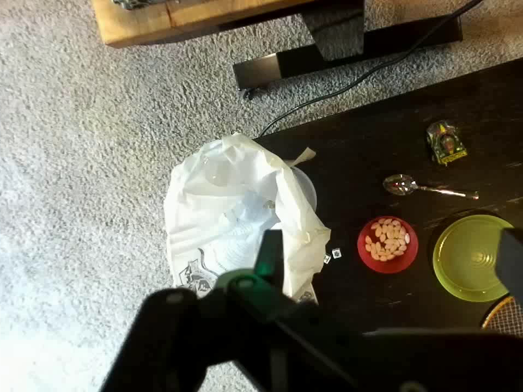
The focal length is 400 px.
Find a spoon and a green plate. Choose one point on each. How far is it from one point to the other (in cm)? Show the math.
Spoon: at (400, 184), depth ≈ 82.0 cm
Green plate: at (465, 251), depth ≈ 83.2 cm
Offset in the image plane ≈ 19.6 cm
Depth offset = 83.2 - 82.0 = 1.2 cm
Distance = √(offset in the image plane² + depth offset²) = √(19.6² + 1.2²) = 19.6 cm
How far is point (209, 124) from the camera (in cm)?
129.1
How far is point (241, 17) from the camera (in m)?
0.543
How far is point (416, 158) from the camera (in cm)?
81.5
